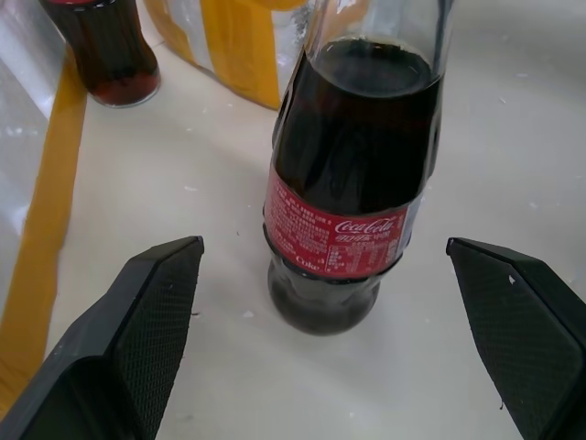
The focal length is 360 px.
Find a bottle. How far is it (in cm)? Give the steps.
Pixel: (114, 59)
Opposite edges: (75, 59), (139, 25)
Size in pixels = √((139 - 75)² + (59 - 25)²) = 72 px
Physical size ≈ 5.1 cm
Depth = focal length · physical size / size in pixels = 360 · 5.1 / 72 = 25.5 cm
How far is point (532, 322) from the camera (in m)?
0.067
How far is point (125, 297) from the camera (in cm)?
6.7
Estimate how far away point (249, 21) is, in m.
0.216
